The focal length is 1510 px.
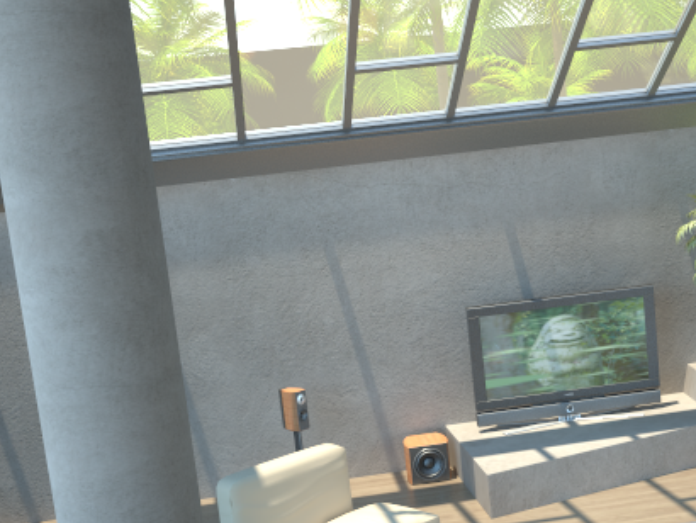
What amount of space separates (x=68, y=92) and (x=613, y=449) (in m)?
8.56

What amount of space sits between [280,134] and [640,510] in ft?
12.6

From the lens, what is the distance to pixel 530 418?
40.6 ft

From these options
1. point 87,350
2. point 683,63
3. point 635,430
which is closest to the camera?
point 87,350

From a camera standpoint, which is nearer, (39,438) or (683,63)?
(683,63)

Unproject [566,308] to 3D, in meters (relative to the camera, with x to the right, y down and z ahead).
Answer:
(1.79, 0.38, 12.29)

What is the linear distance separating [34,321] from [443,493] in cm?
849

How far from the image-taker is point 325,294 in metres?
12.5

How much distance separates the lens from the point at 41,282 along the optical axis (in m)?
3.81

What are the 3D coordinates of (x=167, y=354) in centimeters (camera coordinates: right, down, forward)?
(-46, 24, 392)

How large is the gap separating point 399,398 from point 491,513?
1.73 metres

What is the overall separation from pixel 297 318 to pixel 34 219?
28.7ft

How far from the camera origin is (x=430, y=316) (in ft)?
41.3

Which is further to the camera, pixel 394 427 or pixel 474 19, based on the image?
pixel 394 427

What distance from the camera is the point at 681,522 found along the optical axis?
35.1ft

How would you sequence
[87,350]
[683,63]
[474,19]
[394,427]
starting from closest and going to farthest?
1. [87,350]
2. [474,19]
3. [683,63]
4. [394,427]

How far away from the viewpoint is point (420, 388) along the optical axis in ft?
41.6

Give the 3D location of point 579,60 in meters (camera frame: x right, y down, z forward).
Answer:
(1.63, -1.41, 10.59)

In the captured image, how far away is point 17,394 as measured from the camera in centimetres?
1237

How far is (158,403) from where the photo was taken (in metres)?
3.89

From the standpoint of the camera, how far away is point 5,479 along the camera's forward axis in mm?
12463

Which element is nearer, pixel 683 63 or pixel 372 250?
pixel 683 63

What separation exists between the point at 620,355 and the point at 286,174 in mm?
3133
